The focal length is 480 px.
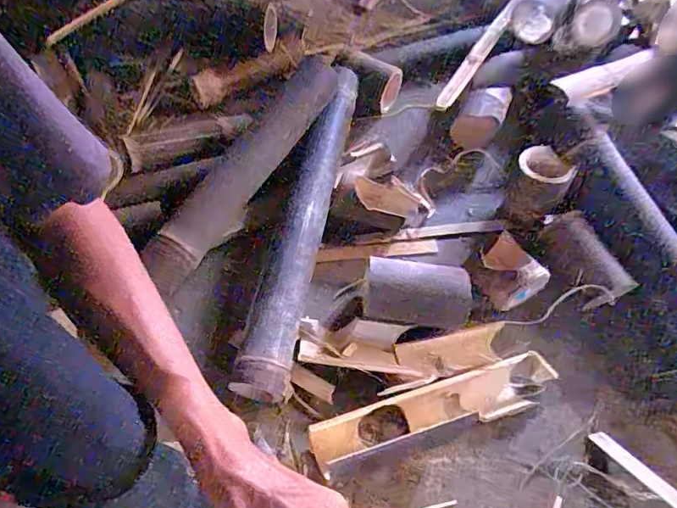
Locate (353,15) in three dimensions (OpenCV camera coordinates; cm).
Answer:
(2.8, -51.2, 108.9)

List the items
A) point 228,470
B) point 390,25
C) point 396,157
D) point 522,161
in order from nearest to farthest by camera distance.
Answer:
point 228,470 → point 522,161 → point 396,157 → point 390,25

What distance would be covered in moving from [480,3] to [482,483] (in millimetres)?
931

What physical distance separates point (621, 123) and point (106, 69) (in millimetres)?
837

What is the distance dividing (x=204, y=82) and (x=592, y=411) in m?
0.761

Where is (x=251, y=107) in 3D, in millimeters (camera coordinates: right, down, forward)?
(-155, -256, 856)

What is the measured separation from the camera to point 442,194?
0.804 meters

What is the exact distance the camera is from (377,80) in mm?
859

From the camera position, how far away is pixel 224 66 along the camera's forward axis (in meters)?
0.851

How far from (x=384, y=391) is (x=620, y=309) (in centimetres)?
34.2

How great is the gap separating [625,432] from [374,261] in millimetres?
369

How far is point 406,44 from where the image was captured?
3.438 ft

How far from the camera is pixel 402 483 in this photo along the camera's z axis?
1.825 ft

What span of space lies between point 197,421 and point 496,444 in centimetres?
41.5

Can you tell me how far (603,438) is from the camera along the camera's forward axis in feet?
2.005

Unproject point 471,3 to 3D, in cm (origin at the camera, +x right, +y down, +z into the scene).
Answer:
(26.9, -51.3, 107.0)

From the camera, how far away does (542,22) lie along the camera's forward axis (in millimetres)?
946

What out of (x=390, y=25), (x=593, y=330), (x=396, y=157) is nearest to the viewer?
(x=593, y=330)

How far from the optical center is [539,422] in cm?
61.0

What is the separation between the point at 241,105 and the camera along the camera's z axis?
838 mm

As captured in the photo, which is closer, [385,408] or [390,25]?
[385,408]

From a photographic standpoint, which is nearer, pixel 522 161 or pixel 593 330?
pixel 593 330

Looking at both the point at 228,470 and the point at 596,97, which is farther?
the point at 596,97
